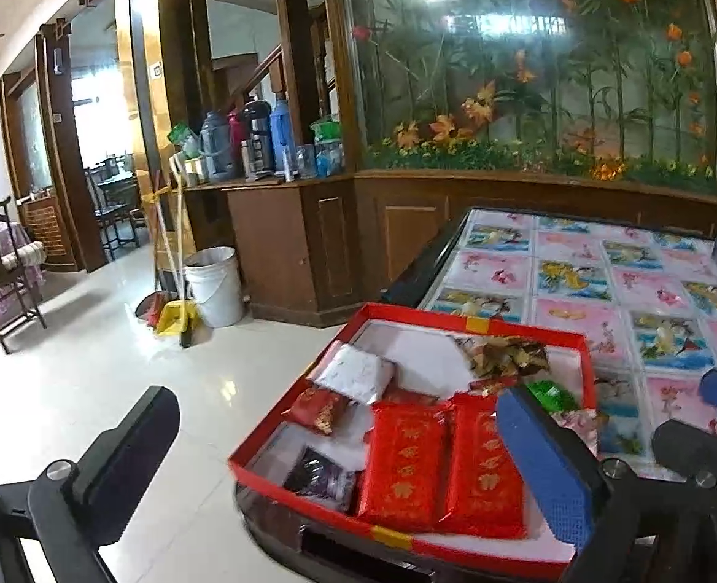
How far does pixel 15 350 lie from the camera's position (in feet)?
5.75

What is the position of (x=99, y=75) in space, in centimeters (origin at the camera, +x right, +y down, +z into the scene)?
(-302.5, -254.3, 314.8)

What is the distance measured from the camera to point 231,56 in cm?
454.3

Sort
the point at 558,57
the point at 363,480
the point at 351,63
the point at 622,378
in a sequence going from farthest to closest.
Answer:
the point at 351,63 → the point at 558,57 → the point at 622,378 → the point at 363,480

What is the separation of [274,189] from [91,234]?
2577 mm

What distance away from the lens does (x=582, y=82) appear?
1.17m

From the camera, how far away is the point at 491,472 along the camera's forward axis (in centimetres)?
23.0

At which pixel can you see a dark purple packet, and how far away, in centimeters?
(319, 475), 24.7 centimeters

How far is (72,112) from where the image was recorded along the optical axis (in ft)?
8.11

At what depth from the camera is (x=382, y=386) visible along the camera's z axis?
0.32 meters

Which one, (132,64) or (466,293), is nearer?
(466,293)

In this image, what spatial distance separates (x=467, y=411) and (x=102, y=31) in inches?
187.74

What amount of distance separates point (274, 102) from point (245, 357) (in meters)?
1.29

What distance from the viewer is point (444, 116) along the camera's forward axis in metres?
1.43

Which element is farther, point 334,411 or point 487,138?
point 487,138

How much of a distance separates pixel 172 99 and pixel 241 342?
4.537 feet

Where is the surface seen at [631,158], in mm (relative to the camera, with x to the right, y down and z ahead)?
(1169, -542, 1222)

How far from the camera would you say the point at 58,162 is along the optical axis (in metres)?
2.48
